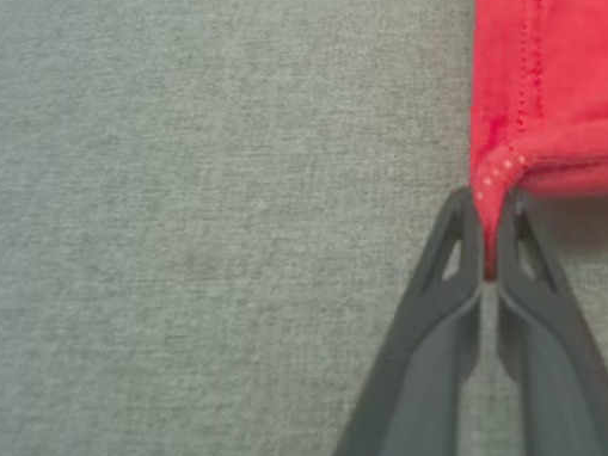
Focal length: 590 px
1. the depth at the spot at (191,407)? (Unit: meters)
Its depth is about 0.131 meters.
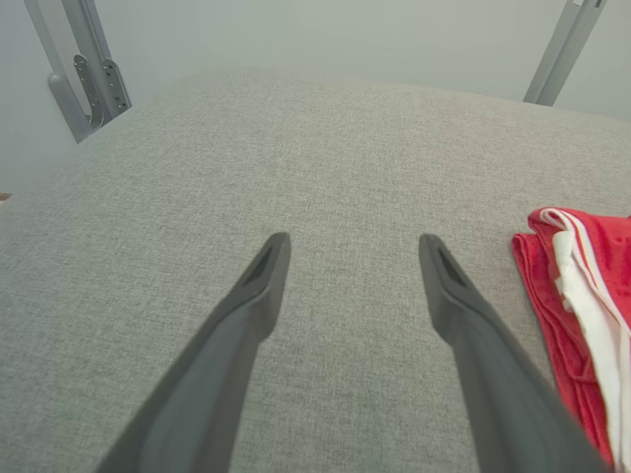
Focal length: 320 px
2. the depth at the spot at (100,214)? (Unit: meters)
Its depth is about 0.222 meters.
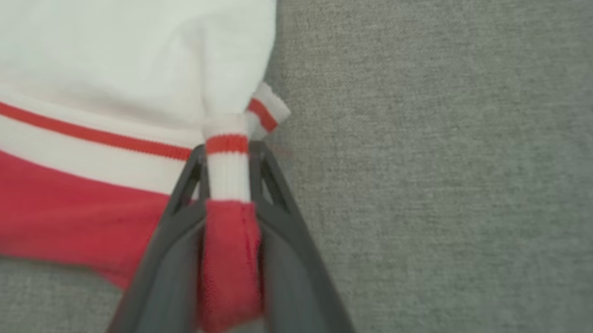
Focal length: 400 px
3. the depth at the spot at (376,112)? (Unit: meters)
Its depth is about 0.125 meters.
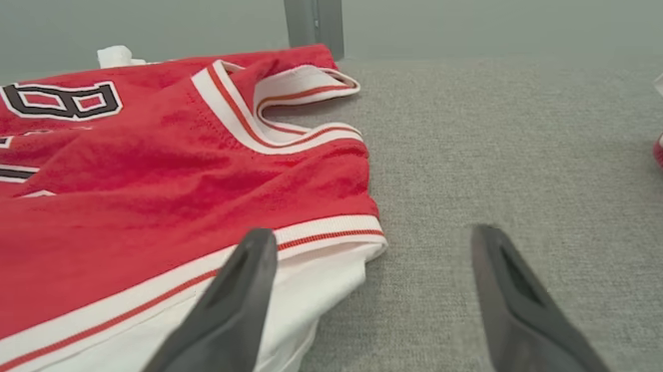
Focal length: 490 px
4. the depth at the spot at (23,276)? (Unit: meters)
Its depth is about 0.194 meters.
